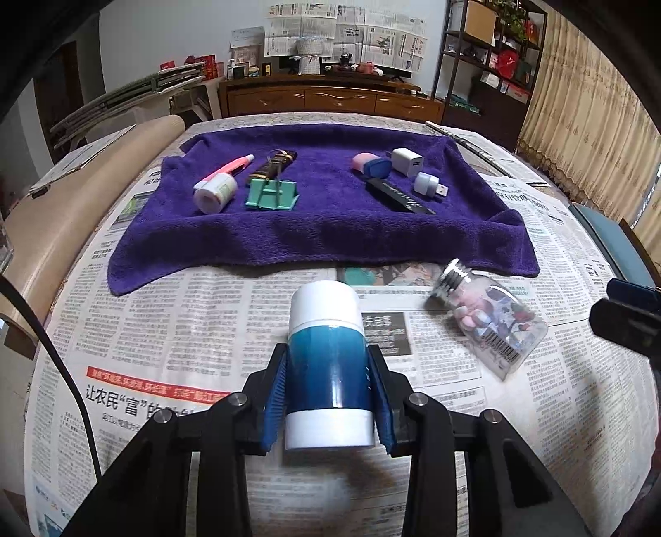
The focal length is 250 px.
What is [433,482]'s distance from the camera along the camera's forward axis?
44 millimetres

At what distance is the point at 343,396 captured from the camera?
3.40 inches

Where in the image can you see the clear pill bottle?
[491, 326]

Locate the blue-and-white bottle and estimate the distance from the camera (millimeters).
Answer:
(326, 364), 93 millimeters

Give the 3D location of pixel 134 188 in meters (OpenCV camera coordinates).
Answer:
(-0.264, -0.137, 0.257)

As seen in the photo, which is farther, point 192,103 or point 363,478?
point 192,103

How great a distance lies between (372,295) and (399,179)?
0.166 m

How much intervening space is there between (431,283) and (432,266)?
0.061ft

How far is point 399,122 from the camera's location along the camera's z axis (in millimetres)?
449

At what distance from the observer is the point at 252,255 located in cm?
15.9

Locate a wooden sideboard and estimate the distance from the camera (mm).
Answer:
(330, 98), 1575 mm

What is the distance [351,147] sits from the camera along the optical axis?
0.298 metres

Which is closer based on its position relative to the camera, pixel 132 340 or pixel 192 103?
pixel 132 340

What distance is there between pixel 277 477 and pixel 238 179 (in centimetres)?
26.3

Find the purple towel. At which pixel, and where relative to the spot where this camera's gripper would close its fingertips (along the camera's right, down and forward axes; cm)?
(322,231), offset (-0.2, -7.1, 2.9)

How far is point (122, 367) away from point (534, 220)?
463 millimetres

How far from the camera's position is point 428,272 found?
18.0 cm

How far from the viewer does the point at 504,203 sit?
0.194 metres

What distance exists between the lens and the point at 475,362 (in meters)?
0.138

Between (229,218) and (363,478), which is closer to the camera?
(363,478)

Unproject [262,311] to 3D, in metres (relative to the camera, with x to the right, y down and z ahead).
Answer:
(-0.039, 0.015, 0.153)
